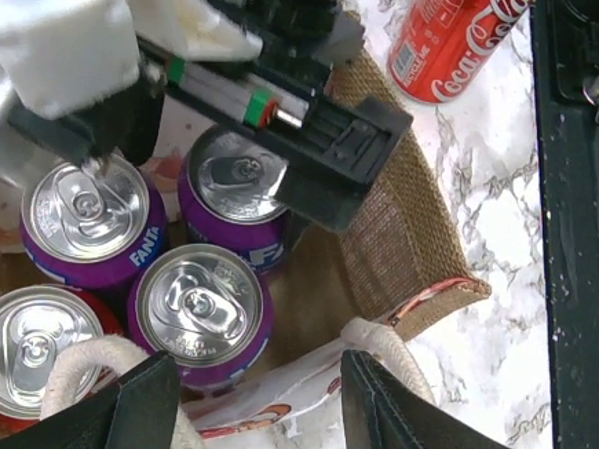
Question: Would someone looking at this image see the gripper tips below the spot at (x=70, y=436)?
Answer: No.

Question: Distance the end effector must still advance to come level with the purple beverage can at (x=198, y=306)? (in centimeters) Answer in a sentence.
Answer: Along the gripper's pointing direction, the purple beverage can at (x=198, y=306) lies ahead of the fingertips by 6.3 centimetres.

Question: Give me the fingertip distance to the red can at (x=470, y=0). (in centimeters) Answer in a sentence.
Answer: Distance from the claw tips to the red can at (x=470, y=0) is estimated at 27.3 centimetres.

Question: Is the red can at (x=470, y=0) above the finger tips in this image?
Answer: Yes.

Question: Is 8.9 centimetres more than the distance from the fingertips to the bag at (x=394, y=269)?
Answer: no

